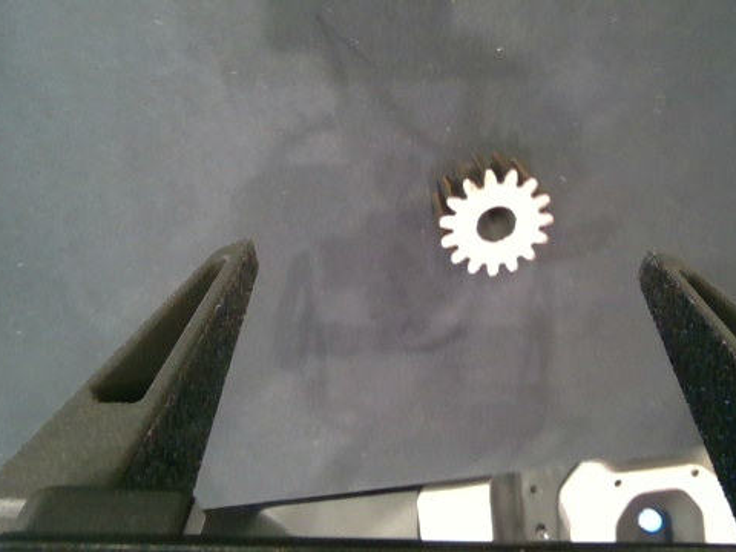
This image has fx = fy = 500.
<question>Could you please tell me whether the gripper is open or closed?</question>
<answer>The gripper is open.</answer>
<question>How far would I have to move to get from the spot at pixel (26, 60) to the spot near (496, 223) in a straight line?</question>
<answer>Roughly 171 mm.</answer>
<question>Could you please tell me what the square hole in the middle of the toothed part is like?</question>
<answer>The hole is actually round.</answer>
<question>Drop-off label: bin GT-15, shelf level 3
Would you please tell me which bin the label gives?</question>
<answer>Bin GT-15</answer>
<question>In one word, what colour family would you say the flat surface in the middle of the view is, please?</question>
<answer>Grey</answer>
